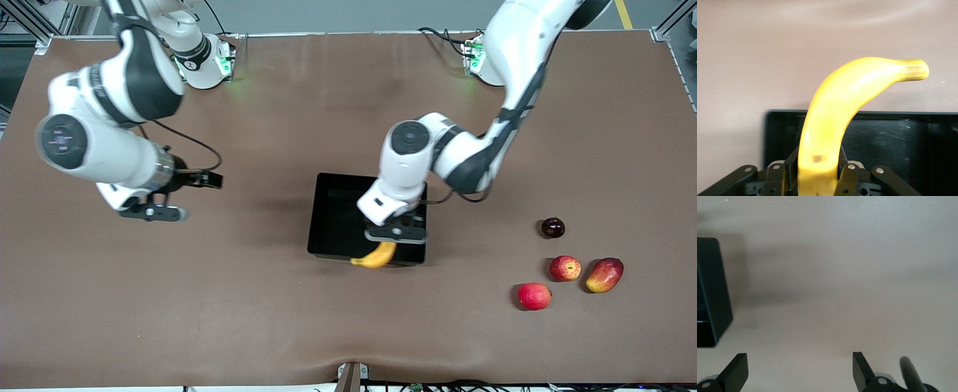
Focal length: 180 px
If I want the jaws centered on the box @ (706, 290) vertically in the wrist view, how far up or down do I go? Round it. 4 centimeters up relative to the gripper axis.
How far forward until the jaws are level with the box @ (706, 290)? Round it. 20 centimeters from the fingertips.
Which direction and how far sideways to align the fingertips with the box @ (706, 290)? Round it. 20 centimeters to the left.
